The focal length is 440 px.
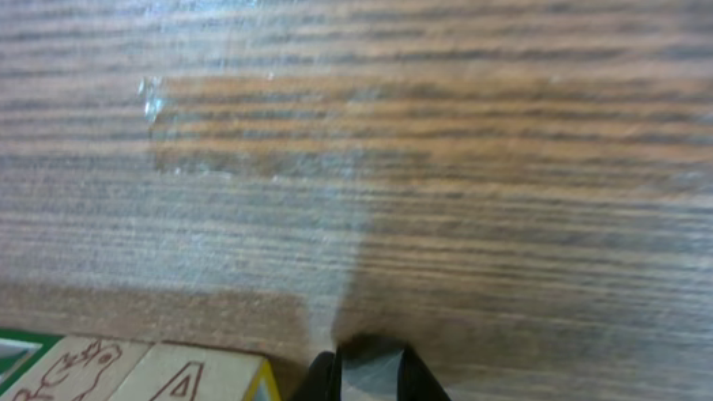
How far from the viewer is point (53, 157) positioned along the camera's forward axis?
89 millimetres

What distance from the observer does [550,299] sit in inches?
3.06

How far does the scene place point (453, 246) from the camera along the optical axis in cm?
7.7

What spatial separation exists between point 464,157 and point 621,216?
0.026 metres

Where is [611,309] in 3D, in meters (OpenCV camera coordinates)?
(0.045, 0.019, 0.076)

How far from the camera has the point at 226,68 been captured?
7.2 centimetres

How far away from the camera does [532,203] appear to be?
0.070 meters

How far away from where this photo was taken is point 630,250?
0.229 ft

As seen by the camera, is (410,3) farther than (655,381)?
No

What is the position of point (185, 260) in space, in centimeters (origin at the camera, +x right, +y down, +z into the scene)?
(-3.6, 1.3, 9.4)

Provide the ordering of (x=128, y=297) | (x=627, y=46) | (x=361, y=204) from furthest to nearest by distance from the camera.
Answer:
(x=128, y=297)
(x=361, y=204)
(x=627, y=46)

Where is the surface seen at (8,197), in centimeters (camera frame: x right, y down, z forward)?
(-7.6, -0.1, 9.8)

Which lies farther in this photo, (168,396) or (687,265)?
(168,396)

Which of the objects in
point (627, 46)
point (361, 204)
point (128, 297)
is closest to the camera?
point (627, 46)

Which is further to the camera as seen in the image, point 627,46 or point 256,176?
point 256,176

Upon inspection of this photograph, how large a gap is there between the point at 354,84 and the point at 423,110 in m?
0.011

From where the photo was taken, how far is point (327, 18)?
0.211ft

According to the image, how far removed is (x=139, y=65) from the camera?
0.075 metres

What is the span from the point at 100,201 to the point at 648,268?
0.341ft

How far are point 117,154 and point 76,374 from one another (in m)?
0.059

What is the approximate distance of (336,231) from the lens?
8.2 centimetres

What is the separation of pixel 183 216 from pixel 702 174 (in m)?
0.089

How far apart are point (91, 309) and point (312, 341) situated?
5.8cm
